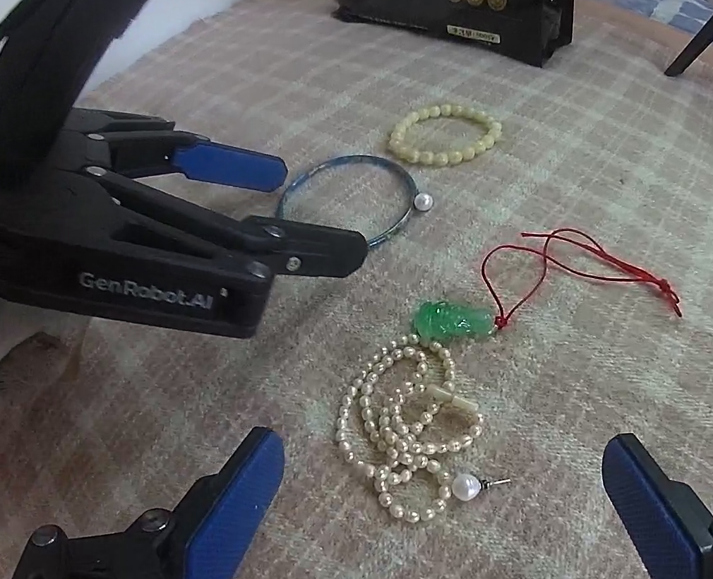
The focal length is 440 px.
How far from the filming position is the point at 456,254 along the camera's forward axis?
0.181m

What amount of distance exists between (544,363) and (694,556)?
0.100 metres

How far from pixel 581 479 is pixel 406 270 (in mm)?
107

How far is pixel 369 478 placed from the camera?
135mm

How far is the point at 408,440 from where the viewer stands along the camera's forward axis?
13.8 cm

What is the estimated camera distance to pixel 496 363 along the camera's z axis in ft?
0.492

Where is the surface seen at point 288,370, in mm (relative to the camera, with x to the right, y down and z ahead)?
(-27, 30, 164)

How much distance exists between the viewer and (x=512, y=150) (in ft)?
0.713

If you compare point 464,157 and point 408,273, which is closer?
point 408,273

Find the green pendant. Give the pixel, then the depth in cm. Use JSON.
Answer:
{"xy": [452, 320], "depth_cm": 16.0}

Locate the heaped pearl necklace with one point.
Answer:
(409, 435)

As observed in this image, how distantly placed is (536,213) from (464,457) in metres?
0.118

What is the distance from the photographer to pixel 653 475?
7.3 cm

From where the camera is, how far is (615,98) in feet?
0.794

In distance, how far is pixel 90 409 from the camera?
0.173 meters

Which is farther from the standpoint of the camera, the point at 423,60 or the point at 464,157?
the point at 423,60

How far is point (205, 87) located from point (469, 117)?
22.9 centimetres

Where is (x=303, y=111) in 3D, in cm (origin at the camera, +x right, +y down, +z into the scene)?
(-3.9, -11.8, 27.2)

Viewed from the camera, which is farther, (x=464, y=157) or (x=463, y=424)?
(x=464, y=157)
